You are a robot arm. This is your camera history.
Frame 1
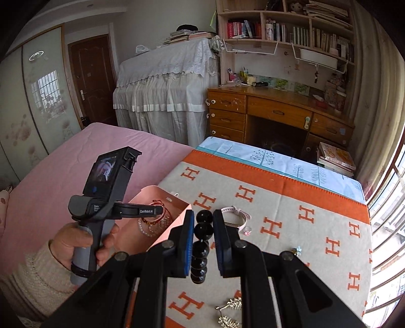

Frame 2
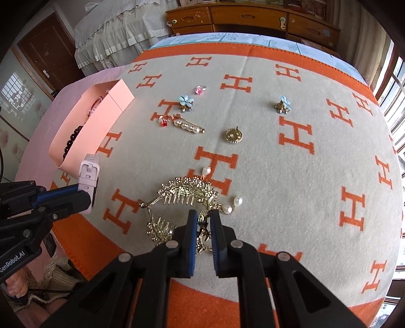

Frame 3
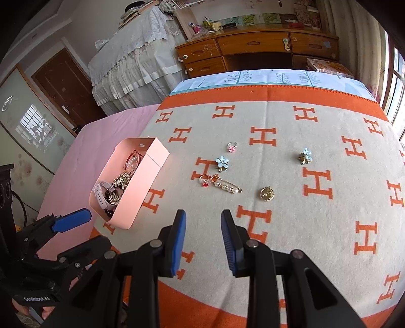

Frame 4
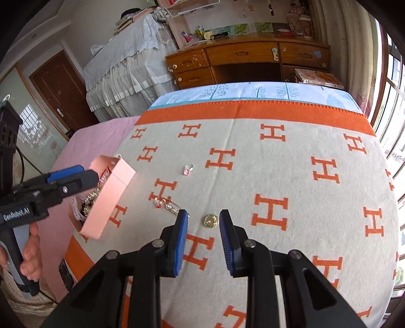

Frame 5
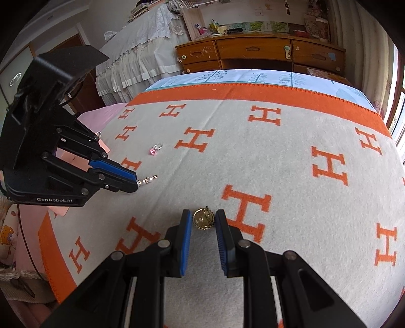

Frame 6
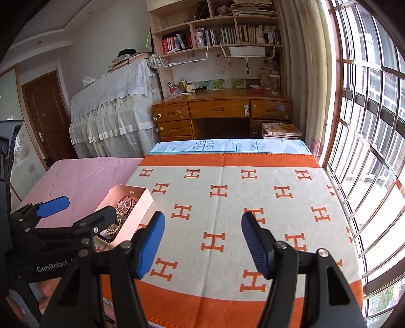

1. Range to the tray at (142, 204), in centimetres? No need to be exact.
approx. 36 centimeters
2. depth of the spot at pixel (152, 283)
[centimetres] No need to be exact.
approx. 23 centimeters
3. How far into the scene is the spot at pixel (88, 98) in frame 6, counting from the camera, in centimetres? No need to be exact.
approx. 139 centimeters
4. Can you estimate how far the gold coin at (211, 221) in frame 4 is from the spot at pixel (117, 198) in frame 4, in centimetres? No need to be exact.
approx. 20 centimeters
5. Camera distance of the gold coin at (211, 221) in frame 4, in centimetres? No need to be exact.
approx. 20 centimeters
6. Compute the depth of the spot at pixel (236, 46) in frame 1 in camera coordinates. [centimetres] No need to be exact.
approx. 111 centimeters
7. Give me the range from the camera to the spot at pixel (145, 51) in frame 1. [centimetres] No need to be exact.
approx. 137 centimeters
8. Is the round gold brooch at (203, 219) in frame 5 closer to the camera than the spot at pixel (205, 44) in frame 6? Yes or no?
yes
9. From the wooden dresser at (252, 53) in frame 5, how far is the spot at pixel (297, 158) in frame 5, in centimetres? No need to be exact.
approx. 95 centimeters
